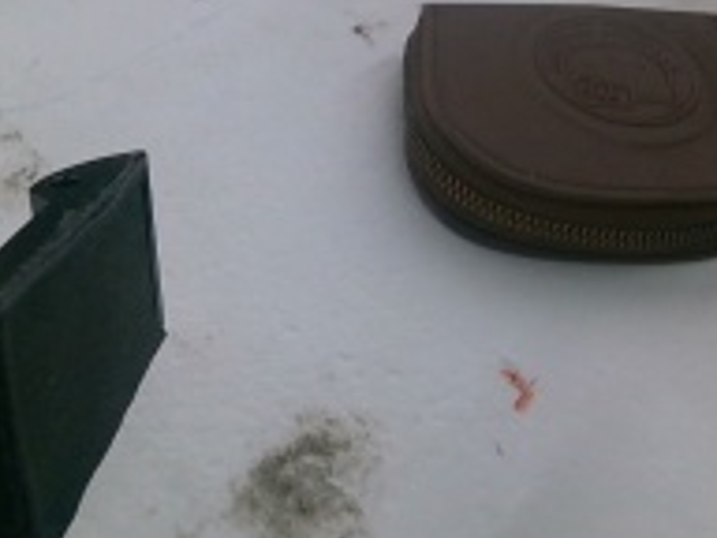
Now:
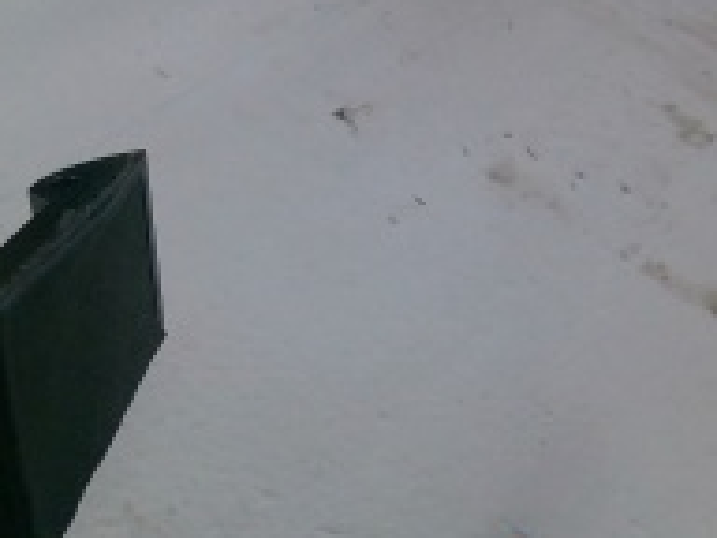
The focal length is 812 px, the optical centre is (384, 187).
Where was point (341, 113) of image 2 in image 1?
[358, 29]
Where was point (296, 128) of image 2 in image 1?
[318, 42]
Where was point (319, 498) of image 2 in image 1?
[335, 331]
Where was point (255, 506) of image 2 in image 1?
[281, 336]
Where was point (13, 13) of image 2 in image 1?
out of view
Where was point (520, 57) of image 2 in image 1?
out of view
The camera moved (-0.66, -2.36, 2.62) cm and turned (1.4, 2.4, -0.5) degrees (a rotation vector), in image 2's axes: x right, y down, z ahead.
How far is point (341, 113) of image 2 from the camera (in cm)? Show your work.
Same point in image 1: (358, 29)
Lens distortion: small
With the camera's turn undone = (358, 29) rotated by (-1.4, -2.4, 0.5) degrees = (325, 49)
Shift in y = 49 - 113 = -64 px
Pixels from centre = 49 - 187 = -138 px
Depth = (focal length * move down - pixels from centre * move ahead) / shift = (812 * (-2.36) - (-138) * 2.62) / (-64) = (-1916.32 - (-361.56)) / (-64) = -1554.76 / (-64) = 24.3 cm
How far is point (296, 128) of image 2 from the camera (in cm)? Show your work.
Same point in image 1: (318, 42)
Lens distortion: small
With the camera's turn undone = (318, 42) rotated by (-1.4, -2.4, 0.5) degrees = (285, 61)
Shift in y = 61 - 128 = -67 px
Pixels from centre = 61 - 187 = -126 px
Depth = (focal length * move down - pixels from centre * move ahead) / shift = (812 * (-2.36) - (-126) * 2.62) / (-67) = (-1916.32 - (-330.12)) / (-67) = -1586.2 / (-67) = 23.7 cm
